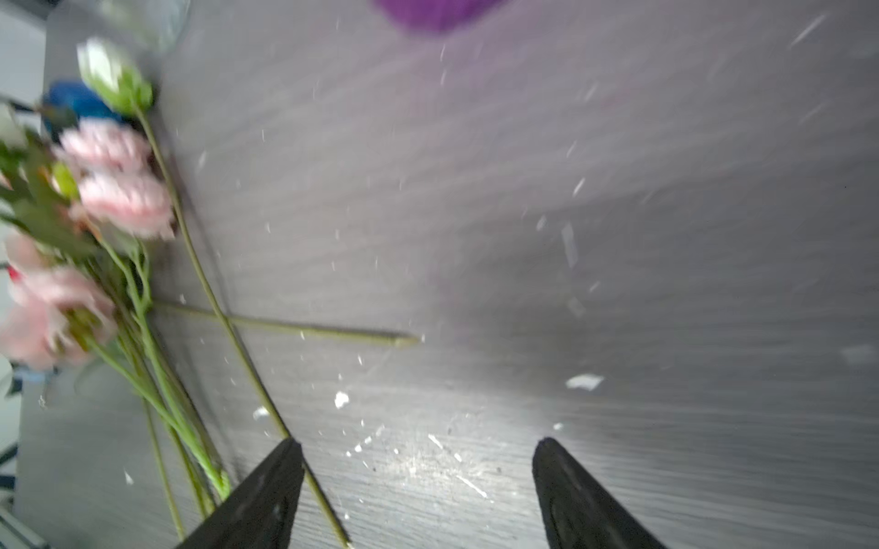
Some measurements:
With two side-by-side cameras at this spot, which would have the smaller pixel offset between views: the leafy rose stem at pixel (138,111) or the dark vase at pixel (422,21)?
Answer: the leafy rose stem
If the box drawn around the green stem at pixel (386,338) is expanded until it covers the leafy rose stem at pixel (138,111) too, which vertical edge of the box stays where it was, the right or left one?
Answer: right
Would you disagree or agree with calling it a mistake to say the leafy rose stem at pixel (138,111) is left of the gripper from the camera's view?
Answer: disagree
